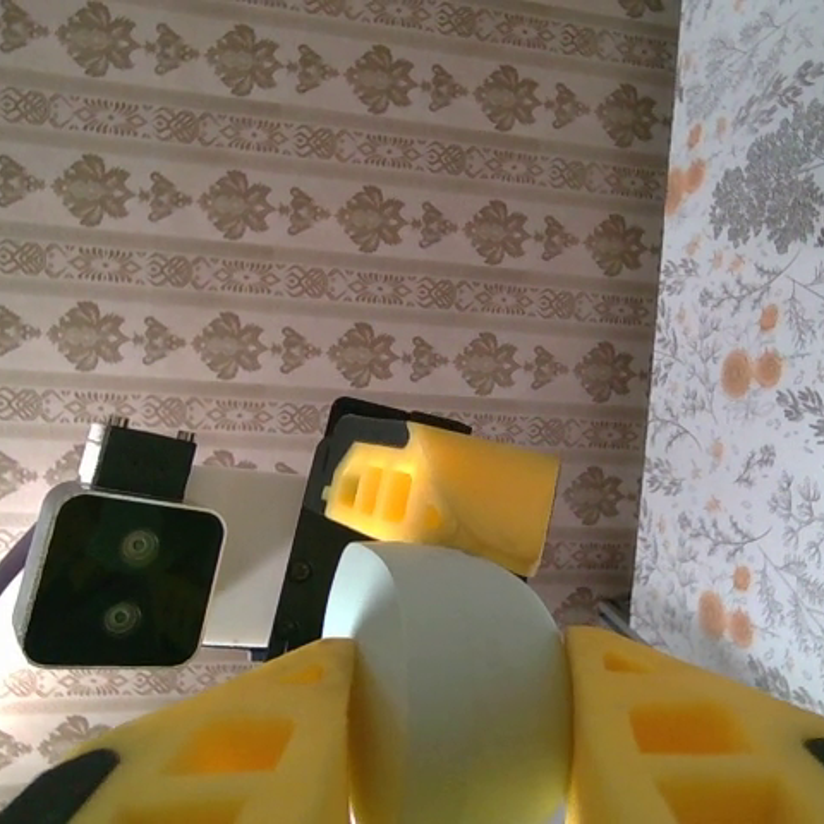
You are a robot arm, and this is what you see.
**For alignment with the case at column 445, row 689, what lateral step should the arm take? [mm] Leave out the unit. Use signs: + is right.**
-2

